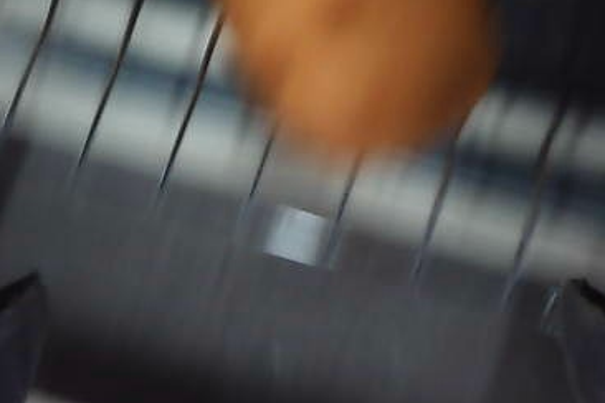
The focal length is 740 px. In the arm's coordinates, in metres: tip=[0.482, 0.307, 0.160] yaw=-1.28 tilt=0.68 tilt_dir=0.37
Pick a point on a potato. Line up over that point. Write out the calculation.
Potato: at (352, 5)
Where the gripper would land: (332, 341)
Error right in the image ≈ 0.007 m
Error up in the image ≈ 0.057 m
Image right, in the arm's axes = (cos(yaw), sin(yaw)) = (cos(-1.28), sin(-1.28)) = (0.287, -0.958)
Image up, in the arm's axes = (-sin(yaw), cos(yaw)) = (0.958, 0.287)
Move = error right * image right + error up * image up = 0.007 * (0.287, -0.958) + 0.057 * (0.958, 0.287) = (0.057, 0.010) m
Goal = tip + move = (0.482, 0.307) + (0.057, 0.010) = (0.539, 0.317) m
Length of the move = sqrt(0.057^2 + 0.010^2) = 0.058 m
Lined up to begin with (within 0.02 m)? 0.058 >= 0.02, so no
